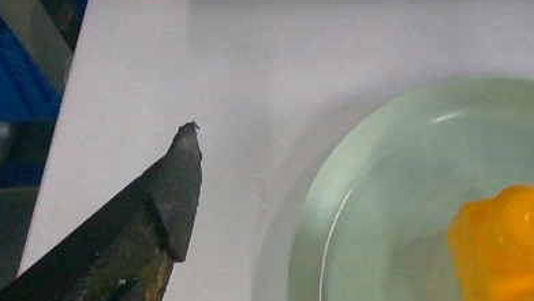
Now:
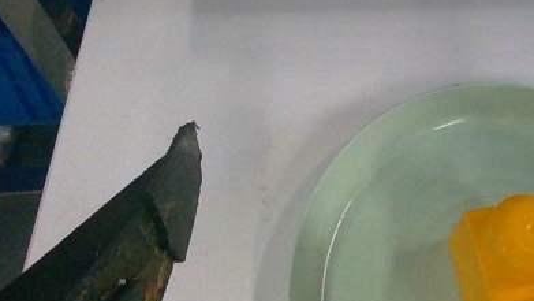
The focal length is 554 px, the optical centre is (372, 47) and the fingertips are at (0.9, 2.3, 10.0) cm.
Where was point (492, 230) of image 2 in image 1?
[490, 221]
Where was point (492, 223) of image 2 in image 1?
[490, 215]
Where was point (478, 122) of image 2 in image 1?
[477, 115]
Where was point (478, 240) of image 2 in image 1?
[476, 231]
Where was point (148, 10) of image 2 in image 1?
[146, 5]
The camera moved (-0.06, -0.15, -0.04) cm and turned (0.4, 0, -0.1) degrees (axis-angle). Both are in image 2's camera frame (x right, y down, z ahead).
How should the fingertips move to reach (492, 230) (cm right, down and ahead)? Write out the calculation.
In image 1: (490, 221)
Lens distortion: small
Corrected for the turn = (490, 221) rotated by (-0.4, 0, 0.1) degrees = (490, 225)
Shift in y = 225 - 230 = -5 px, too small to triangulate
Depth ≈ 18.5 cm
Right of the camera = (x - centre x) × depth / focal length = (492 - 372) × 18.5 / 554 = 4.0 cm
Down from the camera = (y - centre y) × depth / focal length = (230 - 47) × 18.5 / 554 = 6.1 cm
From the fingertips = (right, down, depth) - fingertips = (4.0, 6.1, 18.5) - (0.9, 2.3, 10.0) = (3.1, 3.8, 8.5) cm
Is that point where the fingertips would close? no
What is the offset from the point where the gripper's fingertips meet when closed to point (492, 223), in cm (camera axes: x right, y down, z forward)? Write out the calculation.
In image 1: (490, 215)
Lens distortion: small
Corrected for the turn = (490, 215) rotated by (-0.4, 0, 0.1) degrees = (490, 219)
Shift in y = 219 - 223 = -4 px, too small to triangulate
Depth ≈ 18.6 cm
Right of the camera = (x - centre x) × depth / focal length = (492 - 372) × 18.6 / 554 = 4.0 cm
Down from the camera = (y - centre y) × depth / focal length = (223 - 47) × 18.6 / 554 = 5.9 cm
From the fingertips = (right, down, depth) - fingertips = (4.0, 5.9, 18.6) - (0.9, 2.3, 10.0) = (3.1, 3.6, 8.6) cm
Is that point where the fingertips would close? no
